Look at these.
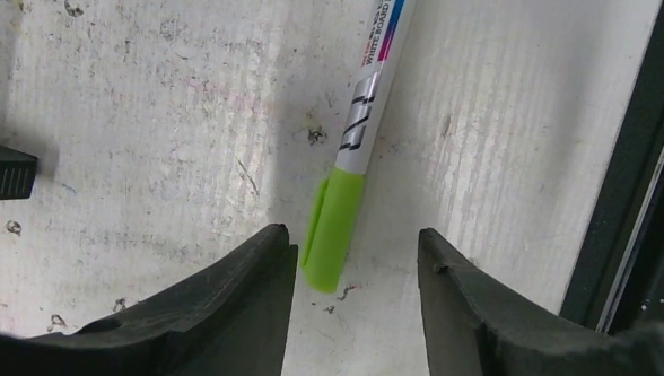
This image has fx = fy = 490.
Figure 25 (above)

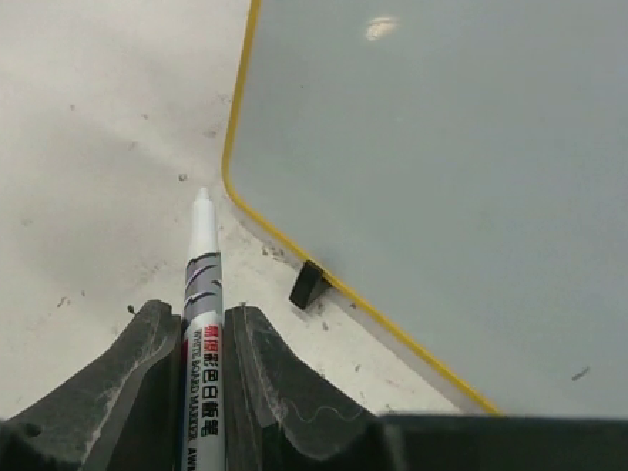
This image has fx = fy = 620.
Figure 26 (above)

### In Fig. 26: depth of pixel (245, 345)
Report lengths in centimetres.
10.9

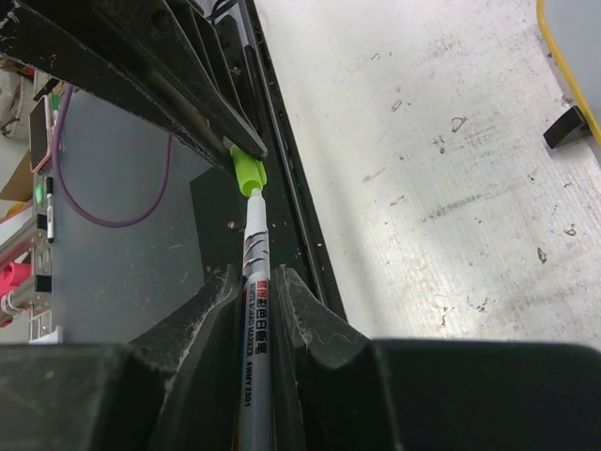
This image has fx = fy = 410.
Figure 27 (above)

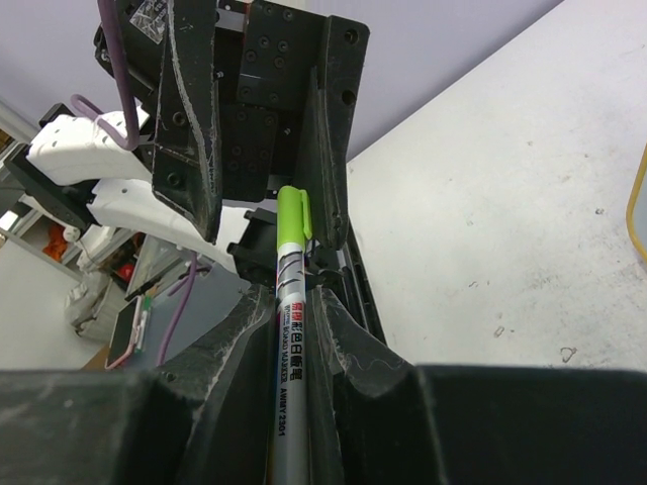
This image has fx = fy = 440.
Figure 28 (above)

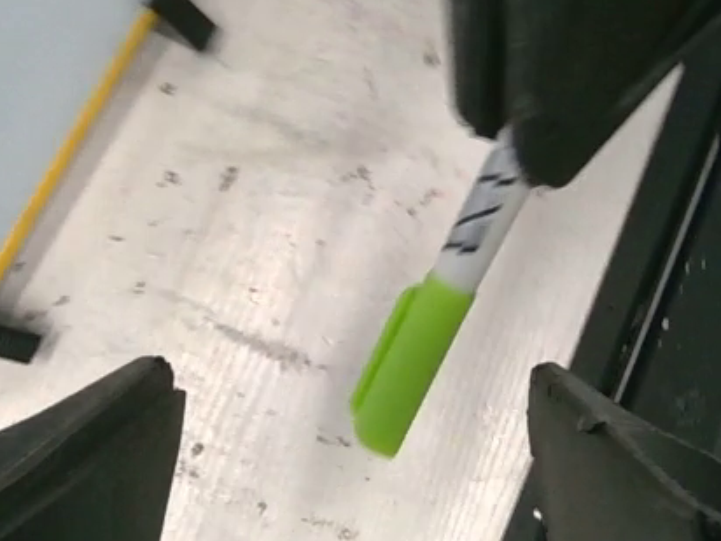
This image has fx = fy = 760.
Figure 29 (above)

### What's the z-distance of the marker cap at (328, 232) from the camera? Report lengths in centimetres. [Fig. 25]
16.1

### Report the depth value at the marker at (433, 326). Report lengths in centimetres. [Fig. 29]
15.0

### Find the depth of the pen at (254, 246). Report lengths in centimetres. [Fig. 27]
15.8

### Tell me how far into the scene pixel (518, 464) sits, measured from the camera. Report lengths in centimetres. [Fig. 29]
30.3

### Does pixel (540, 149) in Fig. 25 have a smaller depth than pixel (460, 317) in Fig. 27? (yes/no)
yes

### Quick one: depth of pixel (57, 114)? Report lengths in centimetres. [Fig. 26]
51.4

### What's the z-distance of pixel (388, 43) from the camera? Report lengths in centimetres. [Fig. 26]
31.3

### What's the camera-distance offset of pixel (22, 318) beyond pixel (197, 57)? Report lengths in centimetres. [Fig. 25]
3.0

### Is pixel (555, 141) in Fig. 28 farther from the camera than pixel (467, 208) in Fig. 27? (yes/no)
yes

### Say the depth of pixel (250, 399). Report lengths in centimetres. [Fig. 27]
10.2

